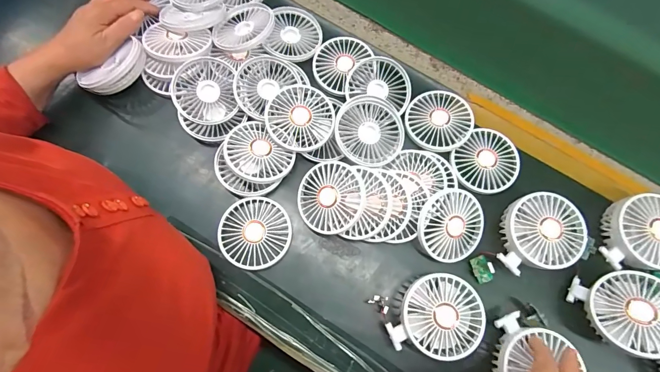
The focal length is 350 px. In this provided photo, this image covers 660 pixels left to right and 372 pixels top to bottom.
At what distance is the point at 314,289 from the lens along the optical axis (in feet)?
1.389

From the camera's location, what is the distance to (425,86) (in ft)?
1.582

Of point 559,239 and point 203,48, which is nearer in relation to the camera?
point 559,239

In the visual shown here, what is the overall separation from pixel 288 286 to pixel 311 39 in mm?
345

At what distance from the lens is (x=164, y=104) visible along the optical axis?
1.586 ft

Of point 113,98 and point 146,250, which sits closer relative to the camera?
point 146,250

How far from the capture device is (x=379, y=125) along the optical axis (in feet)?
1.508

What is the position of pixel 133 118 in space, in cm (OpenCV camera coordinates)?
(-26.8, -9.2, 47.6)

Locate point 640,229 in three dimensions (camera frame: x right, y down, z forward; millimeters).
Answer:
(360, 51, 404)

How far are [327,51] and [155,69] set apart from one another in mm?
234

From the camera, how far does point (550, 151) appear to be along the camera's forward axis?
46.9 cm

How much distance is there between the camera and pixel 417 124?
46.6 cm

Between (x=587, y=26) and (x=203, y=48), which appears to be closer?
(x=203, y=48)

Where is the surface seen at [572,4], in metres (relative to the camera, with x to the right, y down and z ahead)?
(0.373, -0.278, 0.536)

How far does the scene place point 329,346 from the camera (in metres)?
0.404

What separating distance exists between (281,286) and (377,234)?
13.2 cm

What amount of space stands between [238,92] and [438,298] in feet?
1.152

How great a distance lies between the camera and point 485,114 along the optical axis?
1.577ft

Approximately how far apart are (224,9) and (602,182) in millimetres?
563

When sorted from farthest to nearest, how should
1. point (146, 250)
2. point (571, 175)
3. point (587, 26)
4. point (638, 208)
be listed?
1. point (587, 26)
2. point (571, 175)
3. point (638, 208)
4. point (146, 250)

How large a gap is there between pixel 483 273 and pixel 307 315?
0.218 m

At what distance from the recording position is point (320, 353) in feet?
1.317

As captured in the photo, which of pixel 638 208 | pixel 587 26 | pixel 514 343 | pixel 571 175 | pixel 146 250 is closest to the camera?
pixel 146 250
